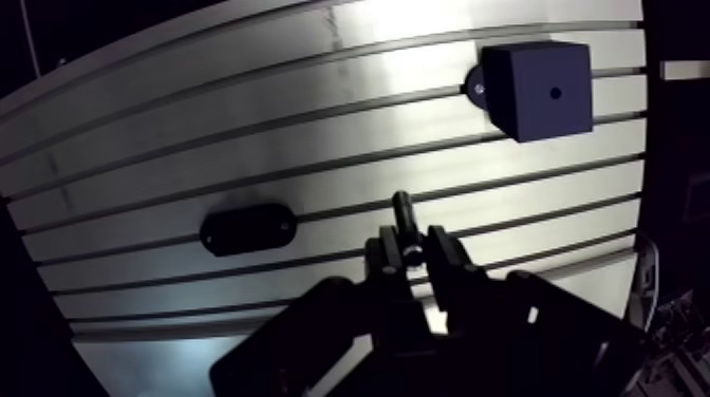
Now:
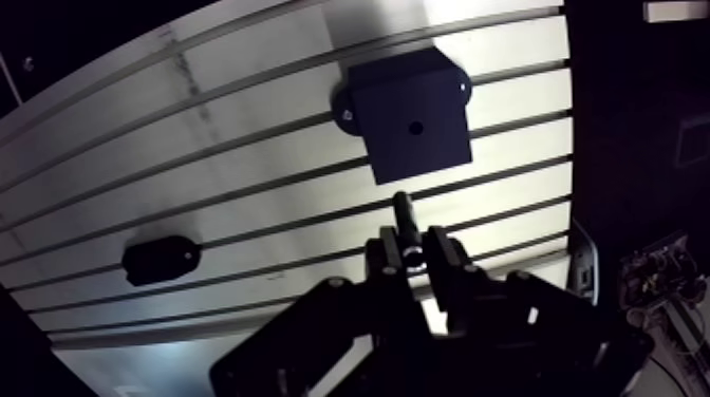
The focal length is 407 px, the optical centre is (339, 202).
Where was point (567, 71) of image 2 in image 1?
[644, 77]
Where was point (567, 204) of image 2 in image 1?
[637, 202]
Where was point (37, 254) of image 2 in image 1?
[87, 220]
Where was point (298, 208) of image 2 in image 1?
[414, 182]
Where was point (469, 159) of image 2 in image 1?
[589, 130]
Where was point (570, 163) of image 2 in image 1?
[642, 161]
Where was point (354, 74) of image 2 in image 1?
[496, 48]
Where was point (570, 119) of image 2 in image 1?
[644, 120]
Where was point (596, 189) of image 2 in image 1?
hidden
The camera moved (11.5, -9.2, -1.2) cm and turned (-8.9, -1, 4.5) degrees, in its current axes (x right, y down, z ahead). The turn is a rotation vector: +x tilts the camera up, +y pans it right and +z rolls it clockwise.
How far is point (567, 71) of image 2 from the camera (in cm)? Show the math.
In image 1: (644, 77)
Lens distortion: too large to triangulate
Estimated depth ≈ 31.5 cm
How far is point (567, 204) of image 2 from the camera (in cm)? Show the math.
In image 1: (637, 202)
Lens distortion: too large to triangulate
Estimated depth ≈ 39.4 cm
